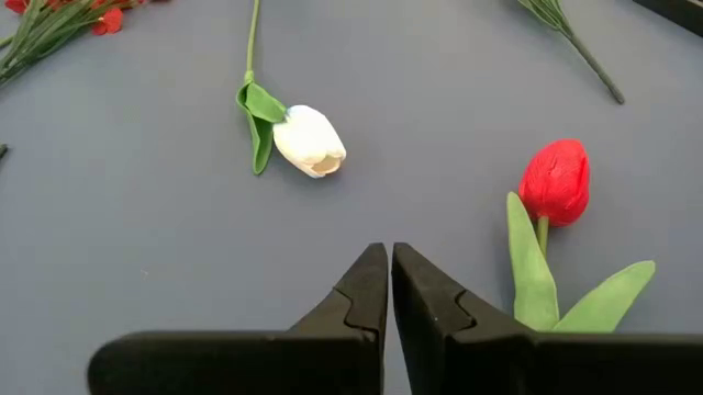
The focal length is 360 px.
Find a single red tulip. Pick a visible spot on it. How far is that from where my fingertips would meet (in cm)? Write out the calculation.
Where the fingertips would meet: at (390, 260), depth ≈ 10.9 cm
Single red tulip: at (555, 181), depth ≈ 16.7 cm
Ahead = object depth − fingertip depth = 16.7 − 10.9 = 5.8 cm
Right of the fingertips ≈ 8.4 cm
Down from the fingertips ≈ -2.7 cm
Distance = √(ahead² + right² + down²) = √(5.8² + 8.4² + (-2.7)²) = 10.6 cm
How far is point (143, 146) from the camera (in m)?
0.24
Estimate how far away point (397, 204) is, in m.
0.20
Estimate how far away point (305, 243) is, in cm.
18.1
